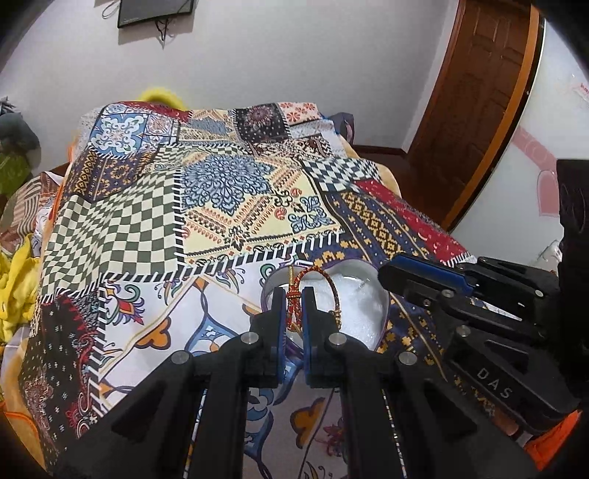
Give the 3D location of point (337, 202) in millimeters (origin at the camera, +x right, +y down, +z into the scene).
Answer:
(55, -46, 293)

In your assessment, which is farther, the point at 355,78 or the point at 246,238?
the point at 355,78

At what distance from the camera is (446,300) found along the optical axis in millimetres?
90

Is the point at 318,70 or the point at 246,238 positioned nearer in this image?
the point at 246,238

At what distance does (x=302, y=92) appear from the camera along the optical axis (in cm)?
124.8

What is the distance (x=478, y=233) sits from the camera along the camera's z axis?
89.2cm

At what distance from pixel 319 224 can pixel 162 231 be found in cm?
17.5

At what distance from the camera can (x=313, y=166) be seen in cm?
33.7

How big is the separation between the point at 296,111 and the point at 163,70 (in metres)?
0.889

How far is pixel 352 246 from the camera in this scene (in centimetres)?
24.0

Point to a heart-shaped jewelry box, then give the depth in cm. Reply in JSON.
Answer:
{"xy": [363, 313], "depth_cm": 16.5}

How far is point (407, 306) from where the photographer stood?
193 mm

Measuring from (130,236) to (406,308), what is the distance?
0.963 feet

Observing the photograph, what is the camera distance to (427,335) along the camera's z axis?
17.0 cm

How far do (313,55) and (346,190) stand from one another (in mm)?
1286

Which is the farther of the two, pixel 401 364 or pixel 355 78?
pixel 355 78

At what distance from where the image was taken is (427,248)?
249mm

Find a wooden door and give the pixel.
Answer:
(475,96)

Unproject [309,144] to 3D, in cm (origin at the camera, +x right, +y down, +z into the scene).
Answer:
(3.9, -25.2, 57.9)
